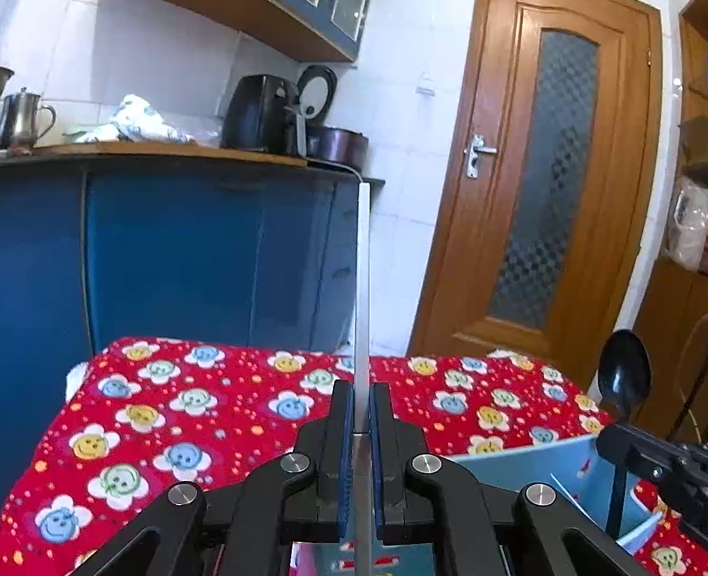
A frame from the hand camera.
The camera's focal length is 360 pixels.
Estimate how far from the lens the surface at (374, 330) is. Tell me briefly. 1685 millimeters.
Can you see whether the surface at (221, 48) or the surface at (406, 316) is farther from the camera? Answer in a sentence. My answer is the surface at (406, 316).
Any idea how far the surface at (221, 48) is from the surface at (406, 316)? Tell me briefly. Approximately 1356 millimeters.
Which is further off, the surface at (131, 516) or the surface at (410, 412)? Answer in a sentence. The farther one is the surface at (410, 412).
